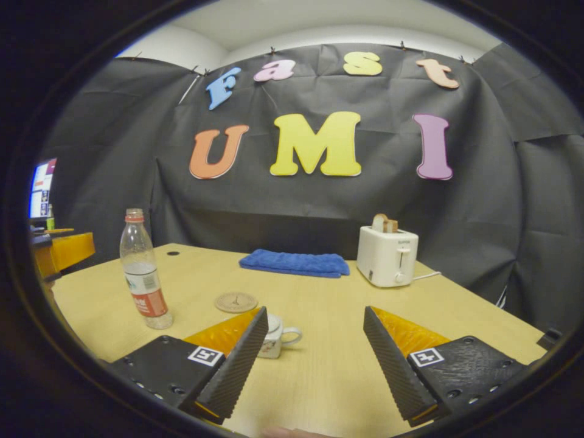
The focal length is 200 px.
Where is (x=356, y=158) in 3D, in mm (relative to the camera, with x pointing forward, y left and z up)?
(706, -239, 267)

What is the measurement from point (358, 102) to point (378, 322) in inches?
35.35

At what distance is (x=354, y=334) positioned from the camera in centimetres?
28.4

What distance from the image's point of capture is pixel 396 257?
0.461 m

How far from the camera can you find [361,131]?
691 mm

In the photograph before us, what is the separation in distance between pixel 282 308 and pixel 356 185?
55.0 centimetres

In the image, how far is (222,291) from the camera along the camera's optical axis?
1.497ft

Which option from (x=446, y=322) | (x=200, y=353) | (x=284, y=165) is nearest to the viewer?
(x=200, y=353)

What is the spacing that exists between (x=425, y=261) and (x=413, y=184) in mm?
354

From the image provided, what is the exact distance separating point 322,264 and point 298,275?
0.115m

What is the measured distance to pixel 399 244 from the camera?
45.9 cm

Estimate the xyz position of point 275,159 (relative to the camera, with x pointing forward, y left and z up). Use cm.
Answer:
(81.6, 7.4, 28.9)

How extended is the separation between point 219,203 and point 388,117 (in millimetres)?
821

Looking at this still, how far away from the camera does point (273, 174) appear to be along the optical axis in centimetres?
81.8

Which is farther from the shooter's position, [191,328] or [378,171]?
[378,171]

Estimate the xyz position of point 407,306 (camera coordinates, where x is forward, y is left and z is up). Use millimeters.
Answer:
(362, -262, -223)

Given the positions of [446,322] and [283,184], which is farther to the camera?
[283,184]

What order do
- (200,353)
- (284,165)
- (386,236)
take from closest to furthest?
(200,353), (386,236), (284,165)

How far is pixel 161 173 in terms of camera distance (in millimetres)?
858

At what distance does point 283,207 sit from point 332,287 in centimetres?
41.8

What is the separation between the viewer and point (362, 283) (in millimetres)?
532

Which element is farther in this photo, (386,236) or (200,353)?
(386,236)

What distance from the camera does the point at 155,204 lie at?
0.869 metres
